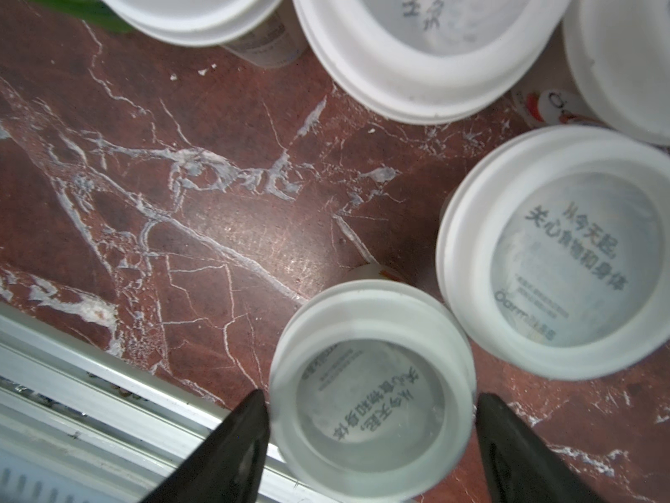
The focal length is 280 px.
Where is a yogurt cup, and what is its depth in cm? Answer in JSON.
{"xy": [382, 432], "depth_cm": 9.8}
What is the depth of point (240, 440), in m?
0.08
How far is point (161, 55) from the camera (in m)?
0.14
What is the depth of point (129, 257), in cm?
16.4
